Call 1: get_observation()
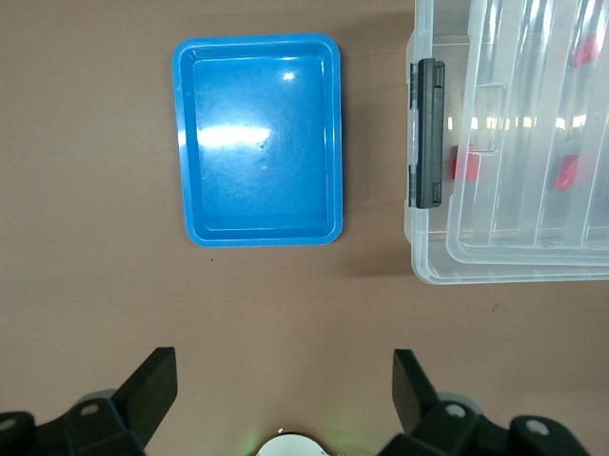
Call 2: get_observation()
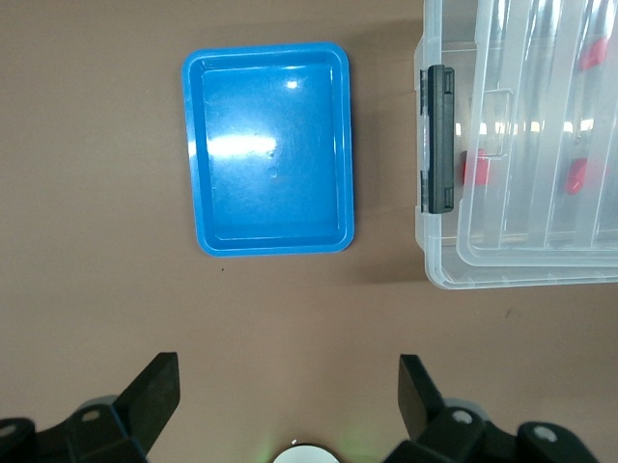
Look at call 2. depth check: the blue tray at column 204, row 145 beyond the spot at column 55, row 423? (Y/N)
N
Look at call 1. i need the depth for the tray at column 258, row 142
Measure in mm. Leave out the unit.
619
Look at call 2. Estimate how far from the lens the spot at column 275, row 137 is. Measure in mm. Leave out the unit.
625
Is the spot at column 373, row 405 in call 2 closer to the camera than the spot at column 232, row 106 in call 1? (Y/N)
N
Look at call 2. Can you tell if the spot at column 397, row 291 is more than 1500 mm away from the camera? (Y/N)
N
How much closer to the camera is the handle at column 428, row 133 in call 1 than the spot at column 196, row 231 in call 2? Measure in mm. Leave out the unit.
185
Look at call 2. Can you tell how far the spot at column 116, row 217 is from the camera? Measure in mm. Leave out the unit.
652
